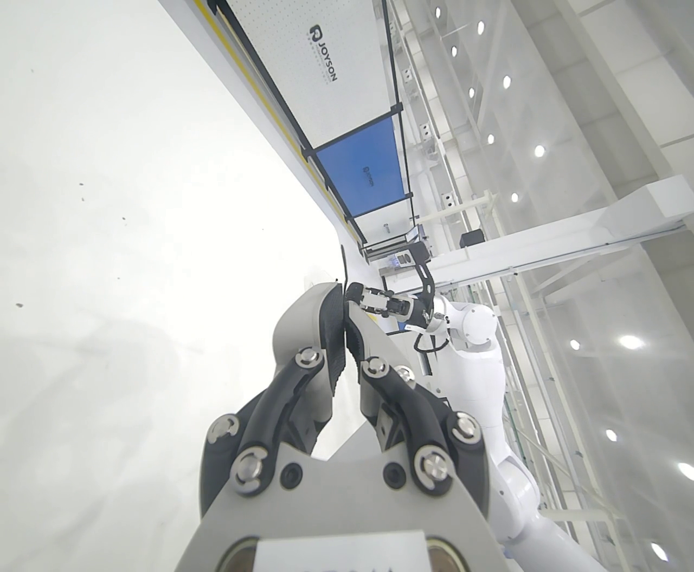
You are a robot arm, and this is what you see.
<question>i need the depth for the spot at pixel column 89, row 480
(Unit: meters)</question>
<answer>0.138</answer>
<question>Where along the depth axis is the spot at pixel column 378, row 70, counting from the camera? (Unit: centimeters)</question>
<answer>159.6</answer>
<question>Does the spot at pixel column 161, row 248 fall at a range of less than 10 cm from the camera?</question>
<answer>Nope</answer>
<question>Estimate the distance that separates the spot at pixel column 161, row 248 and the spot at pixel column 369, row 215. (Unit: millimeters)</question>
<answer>3021</answer>
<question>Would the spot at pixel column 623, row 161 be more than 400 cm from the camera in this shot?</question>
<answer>Nope</answer>
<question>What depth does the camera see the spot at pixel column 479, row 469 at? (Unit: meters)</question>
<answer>0.062</answer>
